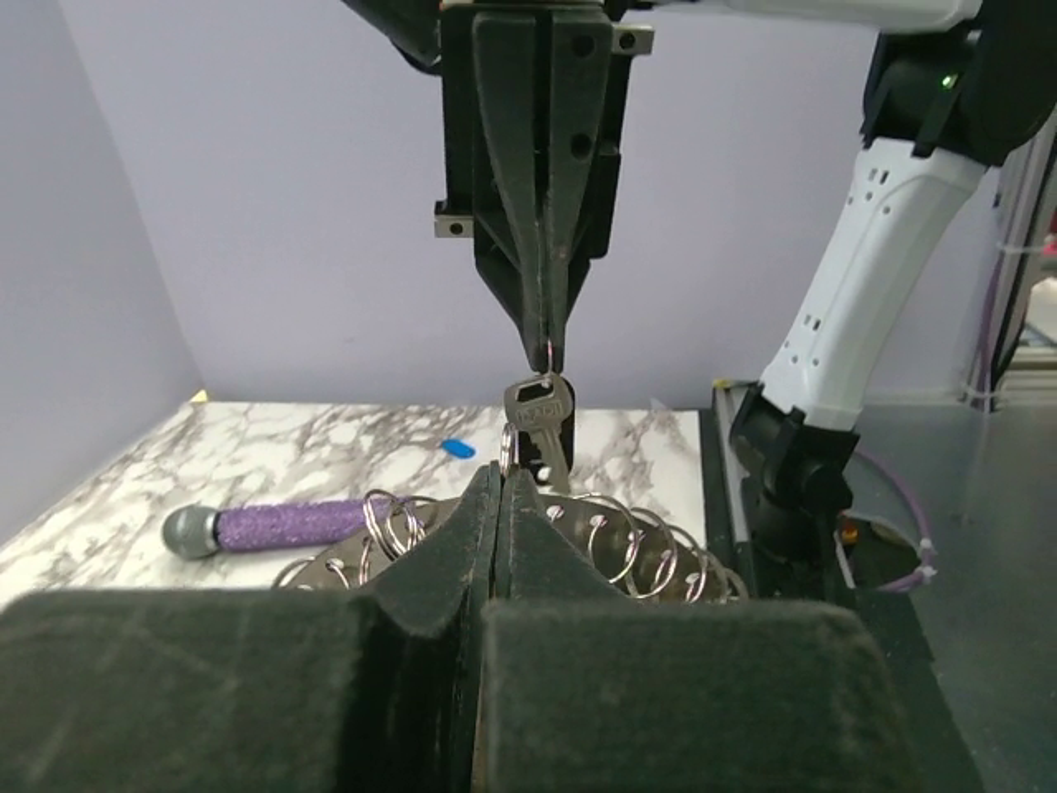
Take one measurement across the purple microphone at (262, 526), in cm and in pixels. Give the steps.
Physical span ≈ 4.0 cm
Edges: (262, 506), (264, 549)
Span in pixels = √((264 − 262)² + (549 − 506)²) = 43 px
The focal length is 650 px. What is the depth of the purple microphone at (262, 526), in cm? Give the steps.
Depth = focal length × physical span ÷ span in pixels = 650 × 4.0 ÷ 43 = 60.5 cm
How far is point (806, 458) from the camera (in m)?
0.473
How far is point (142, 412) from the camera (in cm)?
86.2
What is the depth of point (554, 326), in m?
0.232
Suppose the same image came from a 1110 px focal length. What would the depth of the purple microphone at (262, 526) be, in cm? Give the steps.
Depth = focal length × physical span ÷ span in pixels = 1110 × 4.0 ÷ 43 = 103.3 cm
